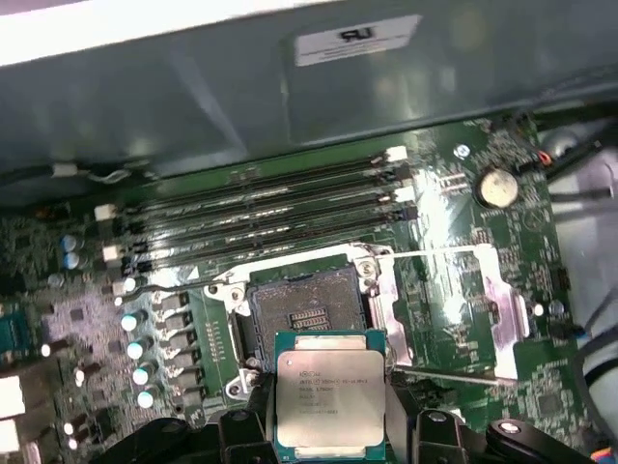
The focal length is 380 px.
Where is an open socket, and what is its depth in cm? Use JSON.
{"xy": [301, 313], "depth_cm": 20.4}
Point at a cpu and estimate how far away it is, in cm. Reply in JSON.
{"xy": [330, 398], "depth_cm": 15.2}
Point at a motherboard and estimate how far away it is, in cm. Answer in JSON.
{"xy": [98, 320], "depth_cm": 20.5}
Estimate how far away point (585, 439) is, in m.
0.211
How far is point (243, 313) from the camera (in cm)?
20.3
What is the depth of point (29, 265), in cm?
20.3
